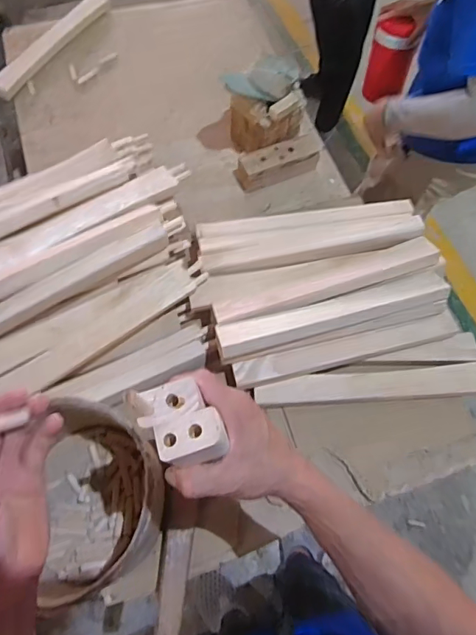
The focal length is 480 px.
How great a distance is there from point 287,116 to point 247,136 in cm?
9.9

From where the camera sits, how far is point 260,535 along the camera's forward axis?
705 millimetres

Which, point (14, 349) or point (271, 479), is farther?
point (14, 349)

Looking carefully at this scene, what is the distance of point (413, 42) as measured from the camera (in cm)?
102.9

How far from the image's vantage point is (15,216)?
74.6cm

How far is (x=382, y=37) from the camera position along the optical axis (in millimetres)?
1075

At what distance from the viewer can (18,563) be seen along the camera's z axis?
0.360m

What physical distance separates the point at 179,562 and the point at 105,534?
0.110 meters

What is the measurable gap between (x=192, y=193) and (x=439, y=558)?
4.047 ft

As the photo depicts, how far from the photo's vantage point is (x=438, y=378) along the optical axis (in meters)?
0.755

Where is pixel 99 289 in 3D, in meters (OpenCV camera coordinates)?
(-0.210, -0.044, 0.726)

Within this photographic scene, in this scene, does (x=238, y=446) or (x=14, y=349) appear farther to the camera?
(x=14, y=349)

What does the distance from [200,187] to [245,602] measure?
1.038 metres

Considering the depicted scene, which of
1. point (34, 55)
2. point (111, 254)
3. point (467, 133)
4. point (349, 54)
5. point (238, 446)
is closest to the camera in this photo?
point (238, 446)

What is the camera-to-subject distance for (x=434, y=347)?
0.744m

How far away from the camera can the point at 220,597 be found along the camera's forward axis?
50.64 inches

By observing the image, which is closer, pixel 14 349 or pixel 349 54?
pixel 14 349

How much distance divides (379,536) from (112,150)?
742mm

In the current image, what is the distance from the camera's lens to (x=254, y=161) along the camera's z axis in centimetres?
88.8

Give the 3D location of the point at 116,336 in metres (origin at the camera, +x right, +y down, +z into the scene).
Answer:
(-0.185, 0.027, 0.727)

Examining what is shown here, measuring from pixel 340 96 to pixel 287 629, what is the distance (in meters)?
1.691

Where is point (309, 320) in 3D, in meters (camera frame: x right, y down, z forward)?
(0.108, 0.003, 0.731)

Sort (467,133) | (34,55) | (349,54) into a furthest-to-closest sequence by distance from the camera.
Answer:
(349,54) → (34,55) → (467,133)
